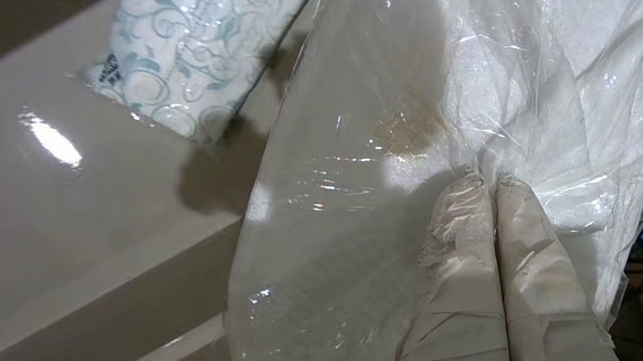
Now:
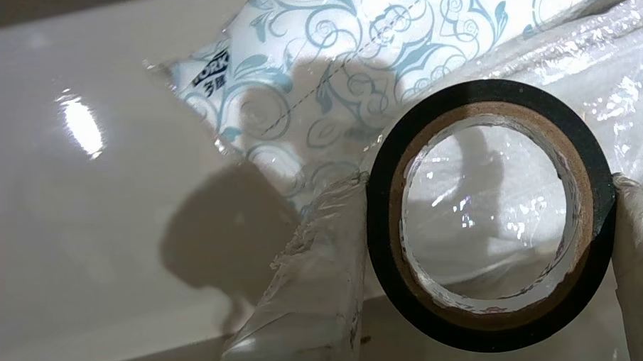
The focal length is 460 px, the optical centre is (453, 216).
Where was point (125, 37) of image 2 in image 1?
[47, 61]
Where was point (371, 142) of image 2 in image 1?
[226, 88]
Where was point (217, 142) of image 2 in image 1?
[132, 114]
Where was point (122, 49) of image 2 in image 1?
[49, 69]
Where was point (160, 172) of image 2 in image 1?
[107, 144]
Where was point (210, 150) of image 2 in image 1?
[133, 120]
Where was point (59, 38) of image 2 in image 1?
[5, 73]
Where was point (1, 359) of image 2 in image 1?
[58, 293]
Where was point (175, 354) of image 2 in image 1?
[166, 262]
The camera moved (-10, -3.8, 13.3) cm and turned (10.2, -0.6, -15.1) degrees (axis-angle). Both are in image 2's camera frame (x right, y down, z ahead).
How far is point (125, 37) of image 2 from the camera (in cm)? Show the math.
In image 1: (47, 61)
Lens distortion: too large to triangulate
Estimated depth ~ 21.3 cm
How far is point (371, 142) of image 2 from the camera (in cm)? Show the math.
In image 1: (226, 88)
Lens distortion: small
Corrected for the turn = (226, 88) rotated by (-10.2, 0.6, 15.1) degrees = (270, 122)
Shift in x = 270 - 371 = -101 px
Pixels from centre = 270 - 453 = -183 px
Depth = (focal length * move right - pixels from centre * move ahead) / shift = (460 * (-10) - (-183) * 13.3) / (-101) = (-4600 - (-2433.9)) / (-101) = -2166.1 / (-101) = 21.4 cm
